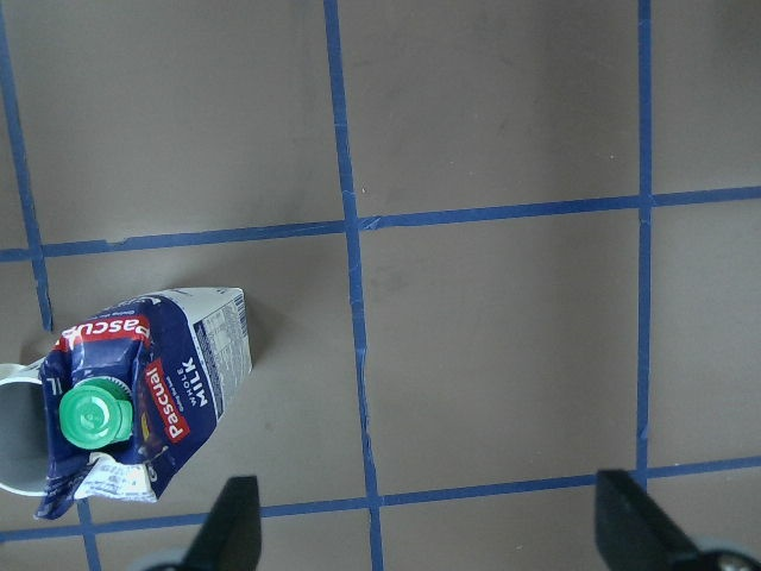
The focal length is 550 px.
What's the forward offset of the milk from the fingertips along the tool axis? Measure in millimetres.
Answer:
~109 millimeters
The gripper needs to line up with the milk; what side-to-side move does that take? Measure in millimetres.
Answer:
130 millimeters to the left
